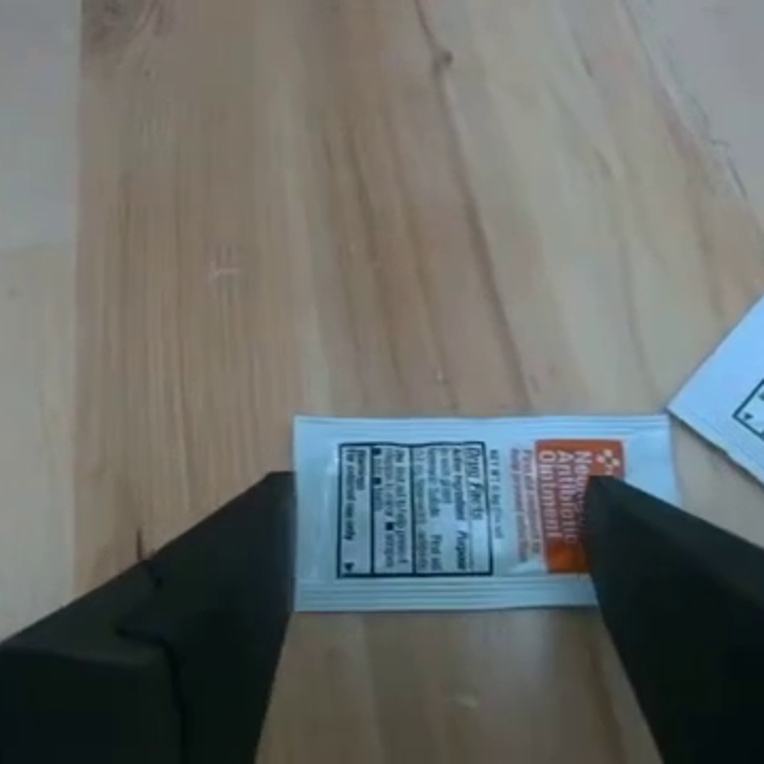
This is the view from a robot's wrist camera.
Prompt: Work out how far the flat white ointment packet located at (480, 510) is from the camera's viewpoint. Report lengths in mm.
Response: 103 mm.

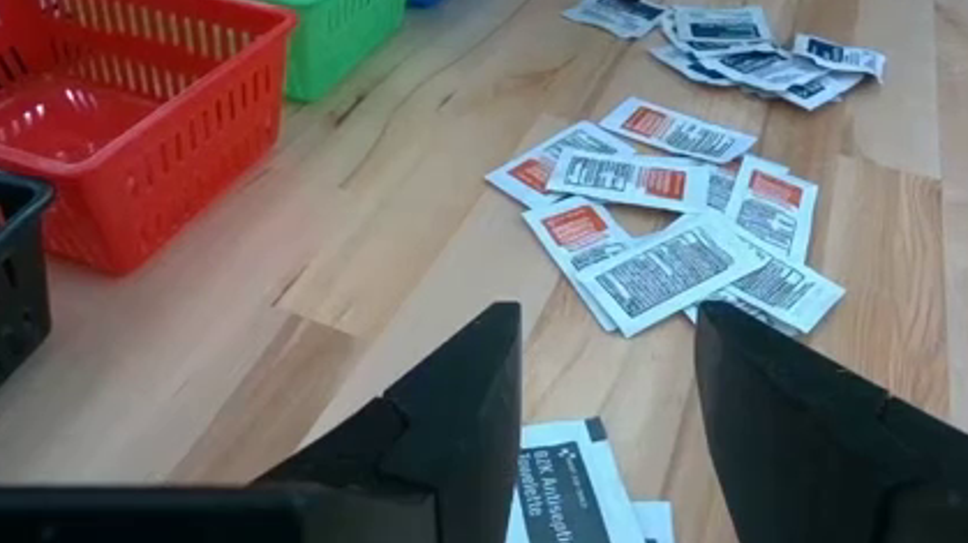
Prompt: Work out how far the dark-print packets located at (571, 509) is from the camera's viewpoint. Report lengths in mm.
Response: 196 mm.

